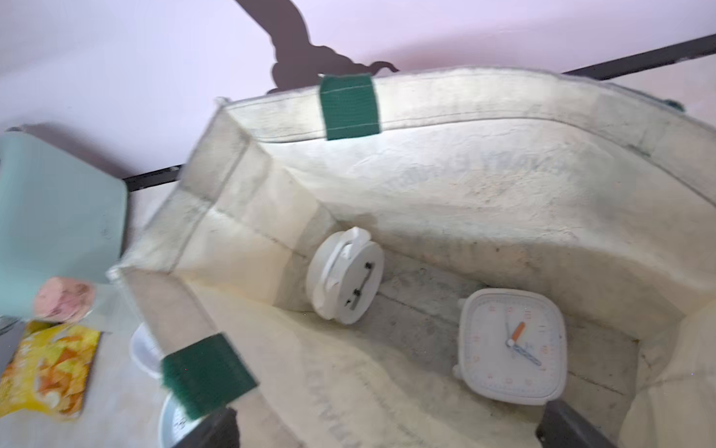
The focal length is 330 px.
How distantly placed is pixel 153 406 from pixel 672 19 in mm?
793

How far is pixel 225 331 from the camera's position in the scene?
21.1 cm

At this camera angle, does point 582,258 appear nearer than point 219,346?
No

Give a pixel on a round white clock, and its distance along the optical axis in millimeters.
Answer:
[346,276], 321 millimeters

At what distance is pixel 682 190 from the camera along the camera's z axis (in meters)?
0.144

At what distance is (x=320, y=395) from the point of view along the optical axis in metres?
0.206

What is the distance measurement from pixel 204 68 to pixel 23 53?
0.206 meters

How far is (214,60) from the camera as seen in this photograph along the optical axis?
1.490ft

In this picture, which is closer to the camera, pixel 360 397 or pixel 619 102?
pixel 619 102

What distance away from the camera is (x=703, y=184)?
5.28 inches

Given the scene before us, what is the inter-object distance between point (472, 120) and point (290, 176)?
16.4 cm

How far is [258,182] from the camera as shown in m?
0.272

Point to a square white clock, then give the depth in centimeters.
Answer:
(514,345), 28.2 centimeters

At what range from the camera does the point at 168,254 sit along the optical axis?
0.229 meters

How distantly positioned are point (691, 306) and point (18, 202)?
28.04 inches

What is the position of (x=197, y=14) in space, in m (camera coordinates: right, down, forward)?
(-0.180, -0.221, 0.403)

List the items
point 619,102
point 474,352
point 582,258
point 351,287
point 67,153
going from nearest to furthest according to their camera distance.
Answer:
point 619,102, point 582,258, point 474,352, point 351,287, point 67,153

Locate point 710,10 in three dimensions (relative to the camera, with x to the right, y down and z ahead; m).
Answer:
(0.418, -0.235, 0.355)

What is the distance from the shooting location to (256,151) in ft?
0.851

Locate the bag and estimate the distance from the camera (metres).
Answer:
(492, 108), 0.194 metres
